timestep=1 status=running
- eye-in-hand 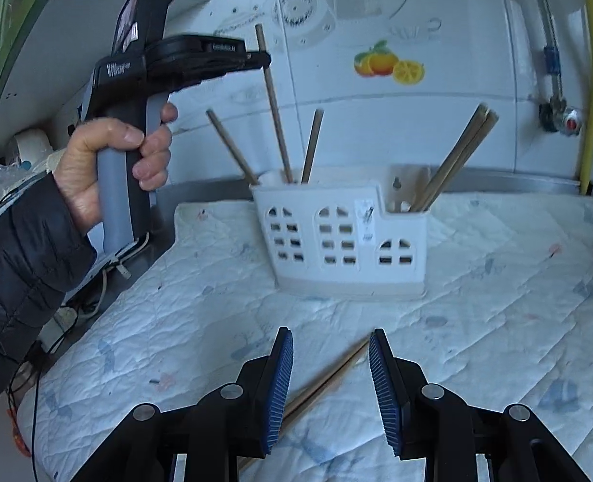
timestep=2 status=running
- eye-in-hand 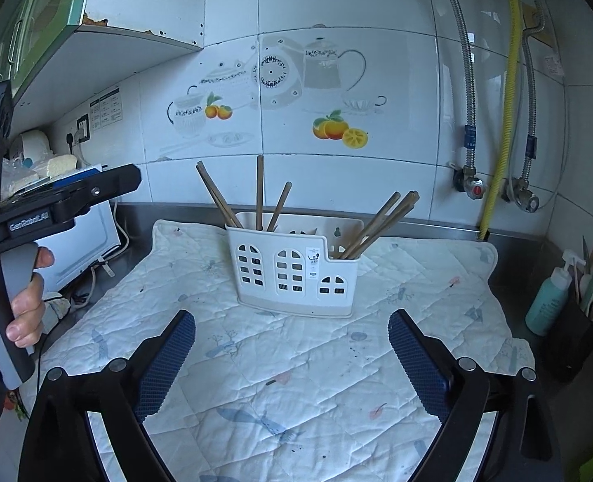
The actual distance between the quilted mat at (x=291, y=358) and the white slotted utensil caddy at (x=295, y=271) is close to 12 centimeters.
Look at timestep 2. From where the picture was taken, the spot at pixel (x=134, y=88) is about 46 centimeters away.
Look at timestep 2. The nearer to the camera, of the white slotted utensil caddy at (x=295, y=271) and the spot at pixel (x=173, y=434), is the spot at pixel (x=173, y=434).
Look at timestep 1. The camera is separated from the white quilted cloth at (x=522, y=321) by 24 centimeters.
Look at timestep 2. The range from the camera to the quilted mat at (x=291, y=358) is 31 centimeters.
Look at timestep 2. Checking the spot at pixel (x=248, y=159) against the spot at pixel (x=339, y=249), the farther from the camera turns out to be the spot at pixel (x=248, y=159).
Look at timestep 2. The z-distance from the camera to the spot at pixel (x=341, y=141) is 43 centimeters.
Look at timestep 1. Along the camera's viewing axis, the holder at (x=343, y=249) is 32 centimeters out.
